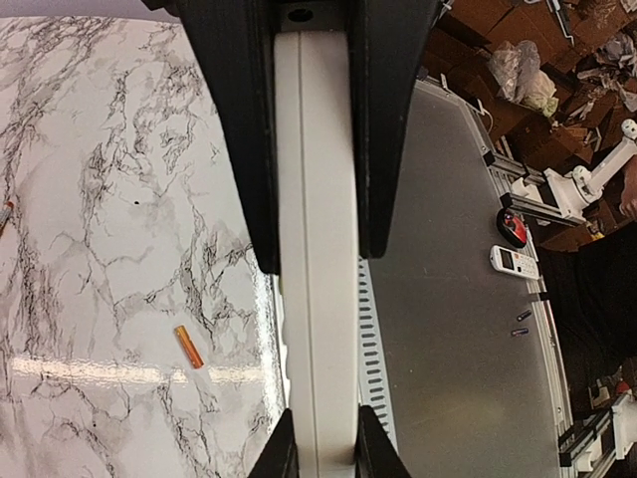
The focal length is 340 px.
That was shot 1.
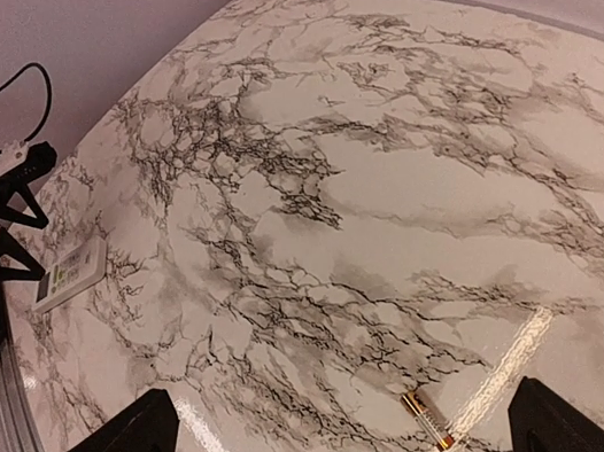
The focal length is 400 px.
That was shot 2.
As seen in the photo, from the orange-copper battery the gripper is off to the left.
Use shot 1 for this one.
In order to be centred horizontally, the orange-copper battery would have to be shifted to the right.
